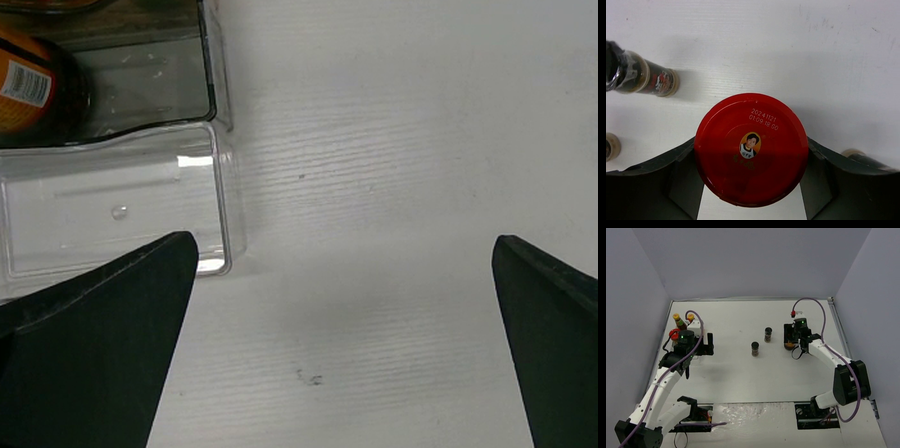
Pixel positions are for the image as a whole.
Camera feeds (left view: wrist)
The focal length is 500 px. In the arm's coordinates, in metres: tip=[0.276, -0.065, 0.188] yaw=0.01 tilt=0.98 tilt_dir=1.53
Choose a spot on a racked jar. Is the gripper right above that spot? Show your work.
Racked jar: pixel (9, 82)
Spot straight below the gripper: (334, 239)
Gap right in the image ≈ -0.157 m
Gap up in the image ≈ 0.075 m
Image right, in the arm's axes = (cos(yaw), sin(yaw)) = (cos(0.01), sin(0.01)) = (1.000, 0.010)
Image up, in the arm's axes = (-sin(yaw), cos(yaw)) = (-0.010, 1.000)
Move = gap right · image right + gap up · image up = -0.157 · (1.000, 0.010) + 0.075 · (-0.010, 1.000) = (-0.158, 0.073) m
Goal = tip + move = (0.276, -0.065) + (-0.158, 0.073) = (0.118, 0.008) m
Distance to move = √((-0.158)² + 0.073²) = 0.174 m
Lined up (within 0.02 m)? 0.174 ≥ 0.02, so no
